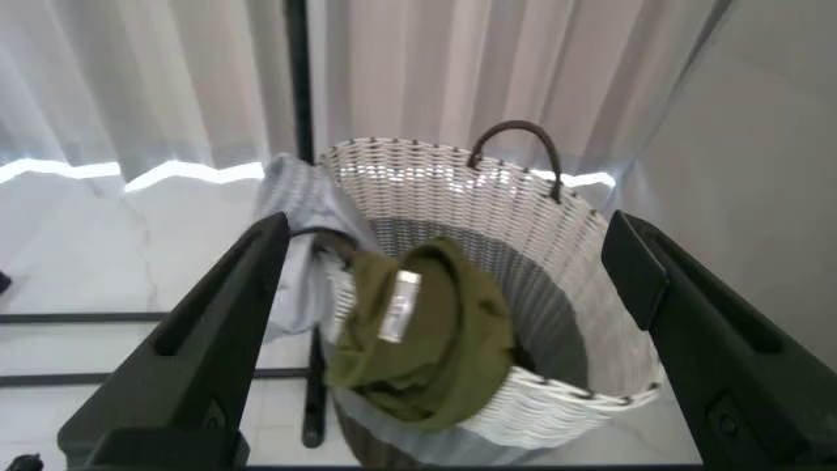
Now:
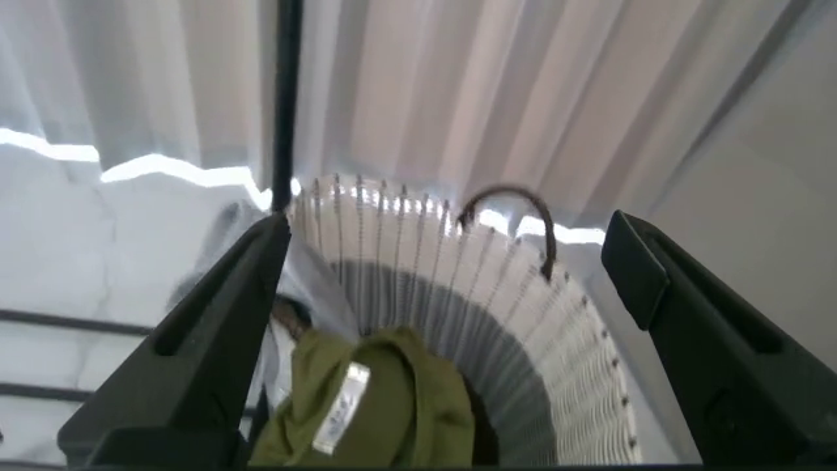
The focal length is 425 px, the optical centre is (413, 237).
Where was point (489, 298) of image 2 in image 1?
[506, 232]
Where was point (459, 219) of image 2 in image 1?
[469, 162]
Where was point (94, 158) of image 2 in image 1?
[116, 172]
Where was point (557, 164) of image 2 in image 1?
[552, 112]
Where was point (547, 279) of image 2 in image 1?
[557, 202]
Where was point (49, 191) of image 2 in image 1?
[80, 208]
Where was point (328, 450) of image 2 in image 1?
[394, 340]
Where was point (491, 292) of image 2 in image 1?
[507, 225]
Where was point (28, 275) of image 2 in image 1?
[80, 283]
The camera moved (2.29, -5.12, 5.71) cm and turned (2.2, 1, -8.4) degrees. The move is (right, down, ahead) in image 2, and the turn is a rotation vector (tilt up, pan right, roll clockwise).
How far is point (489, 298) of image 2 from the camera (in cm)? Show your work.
In image 1: (506, 232)
Lens distortion: small
Without the rotation = (506, 232) rotated by (-2.2, -1, 8.4) degrees = (497, 261)
Shift in y = 261 - 298 = -37 px
Pixels from centre = 261 - 237 = 24 px
Depth = (focal length × move down - pixels from centre × move ahead) / shift = (425 × (-5.12) - 24 × 5.71) / (-37) = (-2176 - 137.04) / (-37) = -2313.04 / (-37) = 62.5 cm
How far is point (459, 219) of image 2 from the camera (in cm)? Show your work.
In image 1: (469, 162)
Lens distortion: small
Without the rotation = (469, 162) rotated by (-2.2, -1, 8.4) degrees = (470, 187)
Shift in y = 187 - 219 = -32 px
Pixels from centre = 187 - 237 = -50 px
Depth = (focal length × move down - pixels from centre × move ahead) / shift = (425 × (-5.12) - (-50) × 5.71) / (-32) = (-2176 - (-285.5)) / (-32) = -1890.5 / (-32) = 59.1 cm
